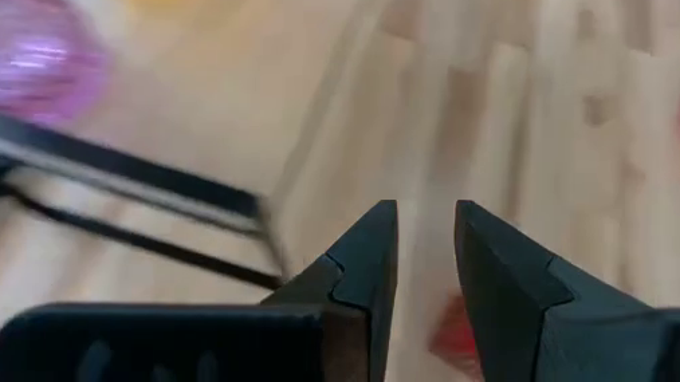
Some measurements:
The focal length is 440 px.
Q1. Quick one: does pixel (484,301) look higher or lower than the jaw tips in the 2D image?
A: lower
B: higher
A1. A: lower

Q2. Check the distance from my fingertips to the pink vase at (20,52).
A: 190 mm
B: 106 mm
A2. A: 190 mm

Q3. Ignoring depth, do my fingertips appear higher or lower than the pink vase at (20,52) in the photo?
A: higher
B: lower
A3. B: lower

